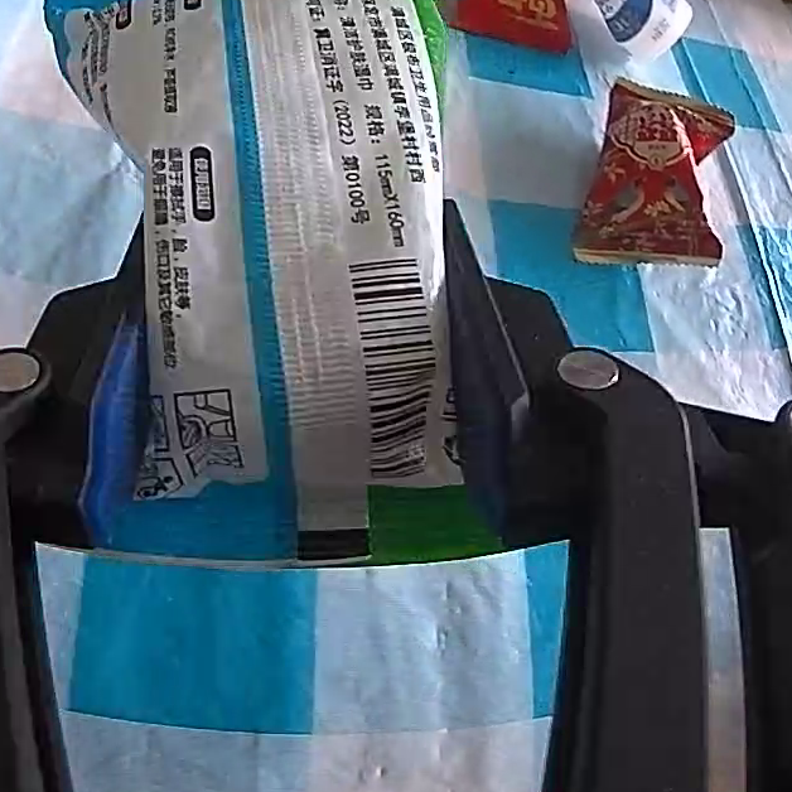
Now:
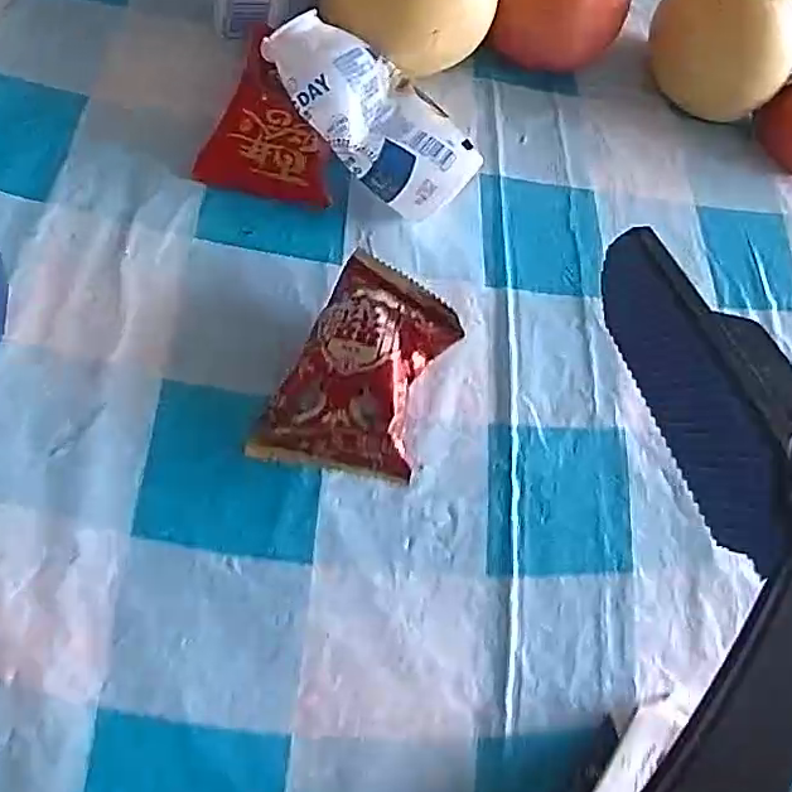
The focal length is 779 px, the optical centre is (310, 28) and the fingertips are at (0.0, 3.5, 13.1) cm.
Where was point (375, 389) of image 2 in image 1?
[683, 179]
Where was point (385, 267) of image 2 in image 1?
[647, 89]
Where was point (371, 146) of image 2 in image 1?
out of view
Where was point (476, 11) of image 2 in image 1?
out of view
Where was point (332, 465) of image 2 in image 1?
[649, 259]
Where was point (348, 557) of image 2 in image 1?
[678, 342]
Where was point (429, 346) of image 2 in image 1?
[705, 144]
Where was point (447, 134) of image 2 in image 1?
out of view
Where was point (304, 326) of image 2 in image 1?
[588, 145]
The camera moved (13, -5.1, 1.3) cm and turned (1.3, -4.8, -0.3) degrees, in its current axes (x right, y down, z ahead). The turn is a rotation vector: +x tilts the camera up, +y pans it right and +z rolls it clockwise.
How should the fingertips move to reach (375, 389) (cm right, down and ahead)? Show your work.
Same point in image 1: (683, 179)
Lens distortion: too large to triangulate
Depth ~ 22.0 cm
Right of the camera ~ 2.0 cm
Down from the camera ~ 11.0 cm
Offset = (right, down, depth) - fingertips = (2.0, 11.0, 22.0) - (0.0, 3.5, 13.1) = (2.0, 7.5, 8.9) cm
Between the fingers? no
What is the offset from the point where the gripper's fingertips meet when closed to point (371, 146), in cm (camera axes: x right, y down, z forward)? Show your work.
Same point in image 1: out of view, so can't triangulate
Depth ~ 27.9 cm
Right of the camera = (x - centre x) * depth / focal length = (371 - 310) * 27.9 / 779 = 2.2 cm
Down from the camera = (y - centre y) * depth / focal length = (146 - 28) * 27.9 / 779 = 4.2 cm
Offset = (right, down, depth) - fingertips = (2.2, 4.2, 27.9) - (0.0, 3.5, 13.1) = (2.2, 0.7, 14.8) cm
Between the fingers? no
